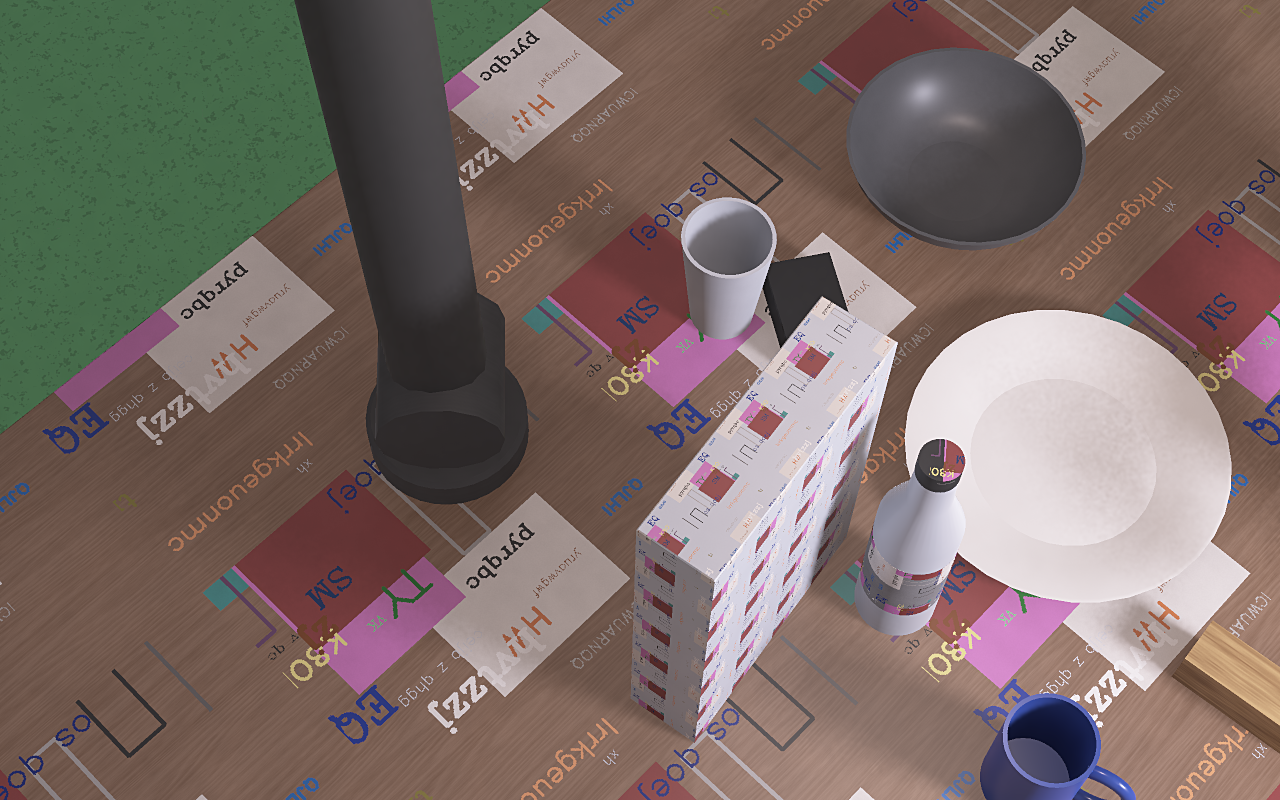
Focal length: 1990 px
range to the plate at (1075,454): 152 centimeters
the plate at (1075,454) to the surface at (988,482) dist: 7 centimeters
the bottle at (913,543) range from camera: 132 centimeters
